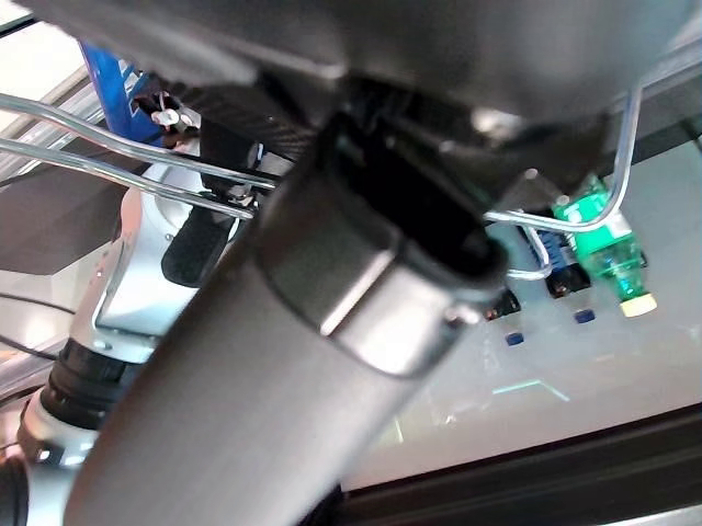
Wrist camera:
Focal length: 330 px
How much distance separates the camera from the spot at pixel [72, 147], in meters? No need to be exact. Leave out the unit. 0.68
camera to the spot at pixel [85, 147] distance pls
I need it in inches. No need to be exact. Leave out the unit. 26
